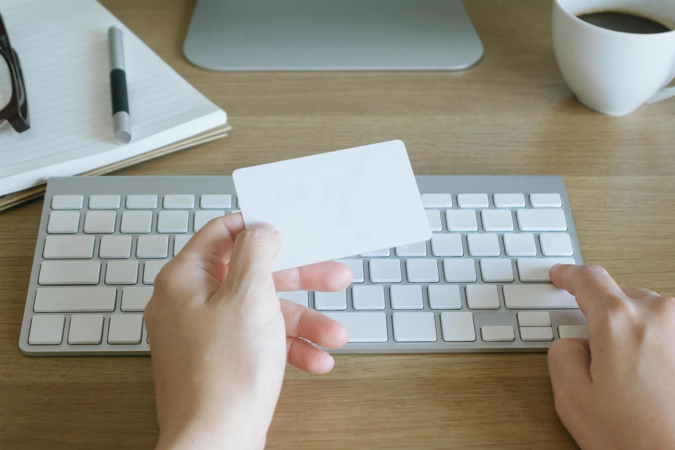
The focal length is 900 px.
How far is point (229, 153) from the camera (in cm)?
53.3
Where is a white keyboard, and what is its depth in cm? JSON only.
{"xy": [384, 289], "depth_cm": 45.5}
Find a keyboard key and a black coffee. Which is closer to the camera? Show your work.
Keyboard key: pixel (74, 300), depth ≈ 44.5 cm
Black coffee: pixel (624, 22), depth ≈ 55.0 cm
Depths: 44.5 < 55.0
Answer: keyboard key
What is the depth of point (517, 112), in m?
0.566
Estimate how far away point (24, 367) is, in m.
0.433
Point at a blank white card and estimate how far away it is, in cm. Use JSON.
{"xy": [334, 202], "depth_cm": 43.0}
